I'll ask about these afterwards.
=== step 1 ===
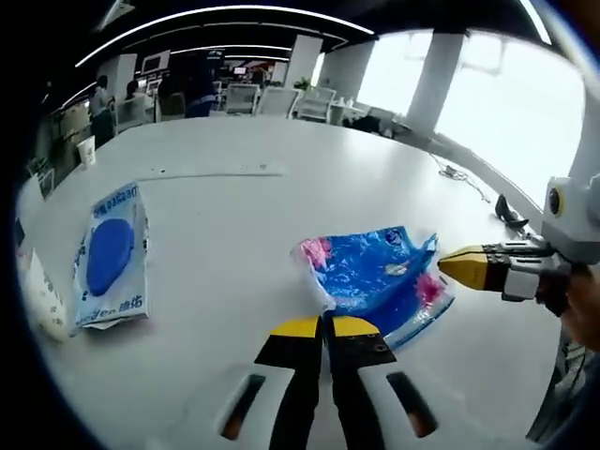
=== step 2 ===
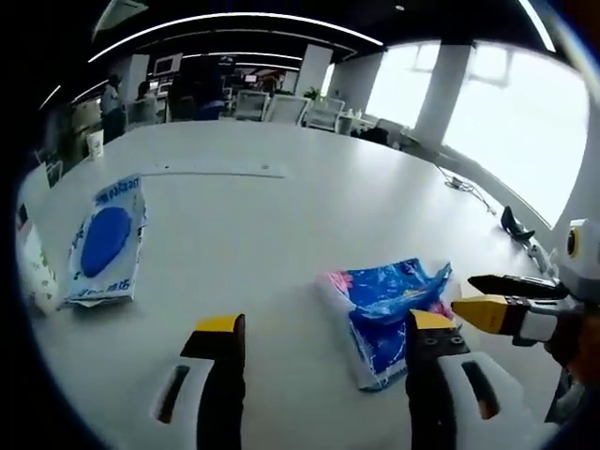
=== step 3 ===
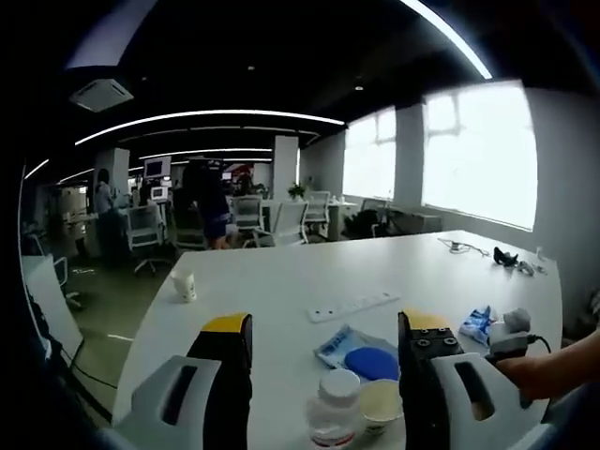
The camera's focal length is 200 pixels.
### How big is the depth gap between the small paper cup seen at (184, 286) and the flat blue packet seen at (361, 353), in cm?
11.1

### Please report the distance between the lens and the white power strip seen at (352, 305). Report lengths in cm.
51.4

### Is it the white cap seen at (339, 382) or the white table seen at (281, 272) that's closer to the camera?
white cap

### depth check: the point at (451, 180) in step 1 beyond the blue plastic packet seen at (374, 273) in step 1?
yes

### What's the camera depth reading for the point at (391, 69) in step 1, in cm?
248.5

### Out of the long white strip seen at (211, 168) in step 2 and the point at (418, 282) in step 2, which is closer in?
point at (418, 282) in step 2

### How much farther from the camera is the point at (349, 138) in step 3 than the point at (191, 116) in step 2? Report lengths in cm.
290.8

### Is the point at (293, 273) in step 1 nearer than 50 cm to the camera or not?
yes

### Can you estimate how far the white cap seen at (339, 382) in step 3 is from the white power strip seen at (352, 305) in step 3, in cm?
41.5

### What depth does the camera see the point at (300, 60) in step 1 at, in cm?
367.4

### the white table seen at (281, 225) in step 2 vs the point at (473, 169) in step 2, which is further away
point at (473, 169) in step 2

